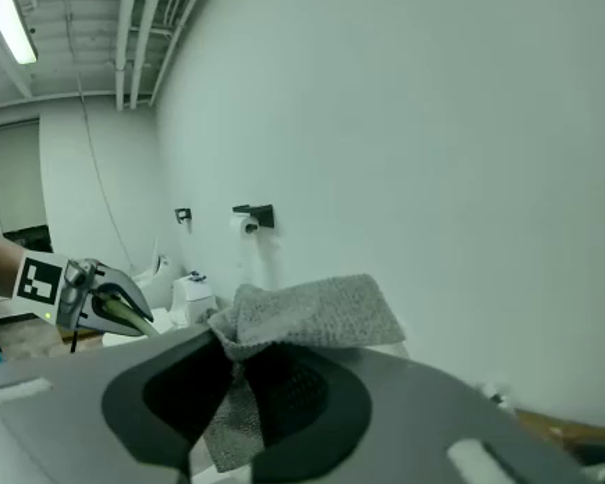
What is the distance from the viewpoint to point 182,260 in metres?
2.15

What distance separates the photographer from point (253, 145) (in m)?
0.81

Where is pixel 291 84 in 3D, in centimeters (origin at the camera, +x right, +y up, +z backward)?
(-1.2, 52.2, -59.6)

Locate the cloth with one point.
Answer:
(312, 312)

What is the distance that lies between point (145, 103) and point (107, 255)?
2.10 metres

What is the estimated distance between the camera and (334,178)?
0.61 metres

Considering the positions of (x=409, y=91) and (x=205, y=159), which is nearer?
(x=409, y=91)

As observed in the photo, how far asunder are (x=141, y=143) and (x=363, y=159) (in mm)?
2843

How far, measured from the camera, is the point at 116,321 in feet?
0.72

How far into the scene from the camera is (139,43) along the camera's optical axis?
0.90 meters

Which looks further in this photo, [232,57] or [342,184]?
[232,57]

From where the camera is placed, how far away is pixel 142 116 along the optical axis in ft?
6.35

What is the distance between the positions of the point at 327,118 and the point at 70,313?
71.8 centimetres

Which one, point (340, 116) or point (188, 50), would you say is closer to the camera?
point (340, 116)

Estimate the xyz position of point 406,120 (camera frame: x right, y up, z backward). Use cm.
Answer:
(24.7, 26.2, -42.7)

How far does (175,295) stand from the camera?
127.1 cm

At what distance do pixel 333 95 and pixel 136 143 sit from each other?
9.018ft

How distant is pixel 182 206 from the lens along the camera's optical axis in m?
1.74
